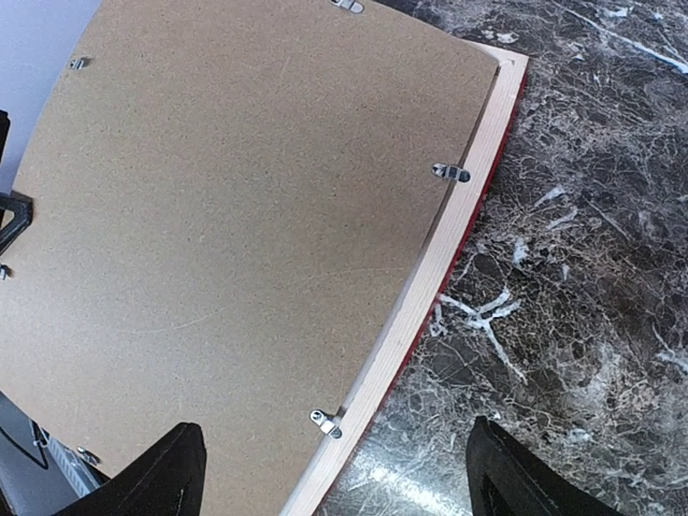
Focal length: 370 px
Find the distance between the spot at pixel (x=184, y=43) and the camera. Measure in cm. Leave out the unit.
20.8

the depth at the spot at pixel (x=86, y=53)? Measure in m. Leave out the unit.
0.204

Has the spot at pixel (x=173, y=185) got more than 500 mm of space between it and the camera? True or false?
false

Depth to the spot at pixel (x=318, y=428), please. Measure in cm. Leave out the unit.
22.6

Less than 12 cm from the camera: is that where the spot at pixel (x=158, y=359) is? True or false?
false

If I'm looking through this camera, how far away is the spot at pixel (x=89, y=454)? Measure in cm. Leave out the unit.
22.3

